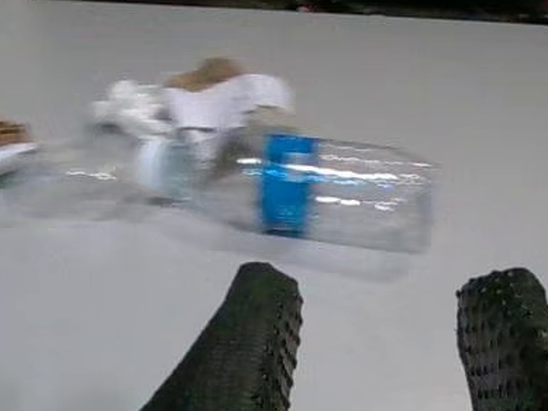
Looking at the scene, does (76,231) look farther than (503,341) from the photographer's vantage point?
Yes

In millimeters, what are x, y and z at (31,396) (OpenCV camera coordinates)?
(-84, 67, 205)

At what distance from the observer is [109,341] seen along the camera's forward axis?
0.754 feet

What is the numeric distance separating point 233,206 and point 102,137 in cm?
13.3

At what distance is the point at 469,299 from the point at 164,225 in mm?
228

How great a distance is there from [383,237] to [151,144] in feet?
0.429

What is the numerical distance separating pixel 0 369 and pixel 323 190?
0.513 feet

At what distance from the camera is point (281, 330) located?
0.269ft

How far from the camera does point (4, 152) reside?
1.073 ft

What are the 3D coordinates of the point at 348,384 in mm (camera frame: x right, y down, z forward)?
(29, 69, 214)

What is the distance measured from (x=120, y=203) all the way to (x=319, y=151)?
0.371ft

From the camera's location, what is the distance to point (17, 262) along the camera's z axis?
0.893ft

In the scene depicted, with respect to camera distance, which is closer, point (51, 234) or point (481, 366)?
point (481, 366)

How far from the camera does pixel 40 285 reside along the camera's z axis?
25.9cm

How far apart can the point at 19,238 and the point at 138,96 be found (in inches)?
6.19

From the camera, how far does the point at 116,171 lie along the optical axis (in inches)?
13.93

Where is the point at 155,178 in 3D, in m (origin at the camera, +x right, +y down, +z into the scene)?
(-0.060, -0.014, 0.307)

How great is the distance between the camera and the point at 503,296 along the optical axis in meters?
0.084

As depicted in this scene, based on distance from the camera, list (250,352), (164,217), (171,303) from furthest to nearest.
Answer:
(164,217)
(171,303)
(250,352)

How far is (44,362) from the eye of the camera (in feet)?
0.719

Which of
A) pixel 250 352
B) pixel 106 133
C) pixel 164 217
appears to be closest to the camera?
pixel 250 352

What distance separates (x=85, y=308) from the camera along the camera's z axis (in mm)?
246

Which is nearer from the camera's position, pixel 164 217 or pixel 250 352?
pixel 250 352
